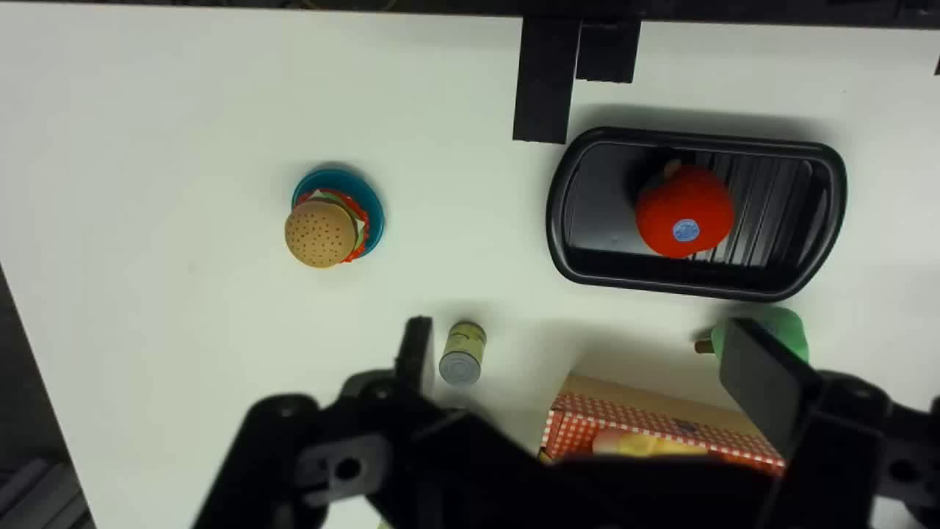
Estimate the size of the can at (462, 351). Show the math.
Physical size ~ 7.2 cm
Edge pixels: (456, 385), (468, 321)
Apparent size = sqrt((468 - 456)**2 + (385 - 321)**2) = 65 px
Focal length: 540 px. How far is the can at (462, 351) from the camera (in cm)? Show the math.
Depth = focal length * physical size / apparent size = 540 * 7.2 / 65 = 59.8 cm
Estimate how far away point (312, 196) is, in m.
0.53
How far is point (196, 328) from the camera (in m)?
0.65
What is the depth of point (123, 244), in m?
0.62
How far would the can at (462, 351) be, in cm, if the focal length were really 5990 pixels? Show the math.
Depth = focal length * physical size / apparent size = 5990 * 7.2 / 65 = 663.5 cm
